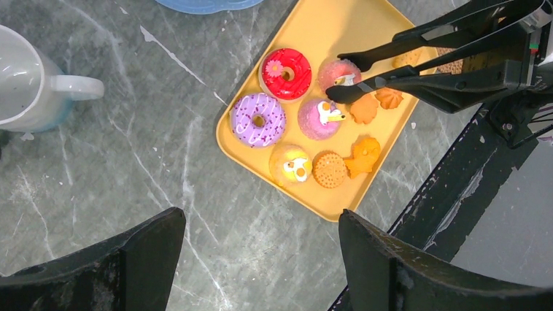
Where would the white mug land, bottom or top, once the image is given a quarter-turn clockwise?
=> top
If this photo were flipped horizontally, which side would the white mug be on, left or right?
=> right
